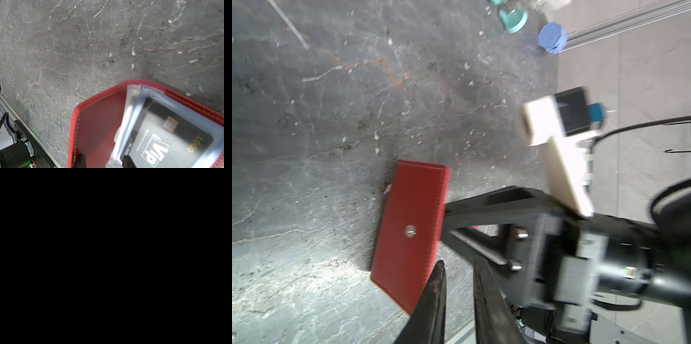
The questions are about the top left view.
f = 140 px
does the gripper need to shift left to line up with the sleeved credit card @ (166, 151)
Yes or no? no
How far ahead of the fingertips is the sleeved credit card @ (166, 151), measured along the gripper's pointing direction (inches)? 0.8 in
